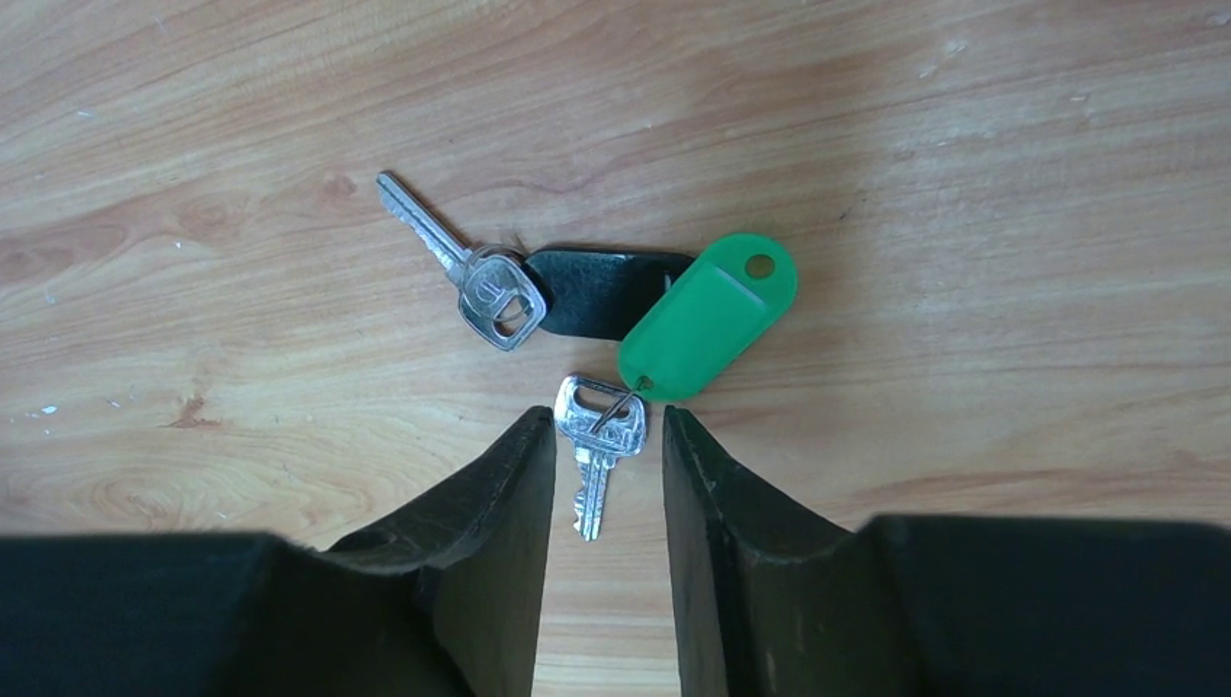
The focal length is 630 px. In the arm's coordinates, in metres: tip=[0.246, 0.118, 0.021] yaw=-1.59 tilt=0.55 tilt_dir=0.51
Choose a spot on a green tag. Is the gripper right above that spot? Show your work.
Green tag: pixel (729, 298)
Where the gripper would land: (595, 403)
Gap right in the picture ≈ 0.032 m
Gap up in the picture ≈ 0.035 m
Picture right, in the arm's axes = (cos(yaw), sin(yaw)) = (cos(-1.59), sin(-1.59)) = (-0.019, -1.000)
Picture up, in the arm's axes = (-sin(yaw), cos(yaw)) = (1.000, -0.019)
Move = gap right · picture right + gap up · picture up = 0.032 · (-0.019, -1.000) + 0.035 · (1.000, -0.019) = (0.034, -0.033) m
New position = tip + move = (0.246, 0.118) + (0.034, -0.033) = (0.280, 0.085) m
Length of the move = √(0.034² + (-0.033)²) = 0.047 m
Lined up (within 0.02 m)? 0.047 ≥ 0.02, so no
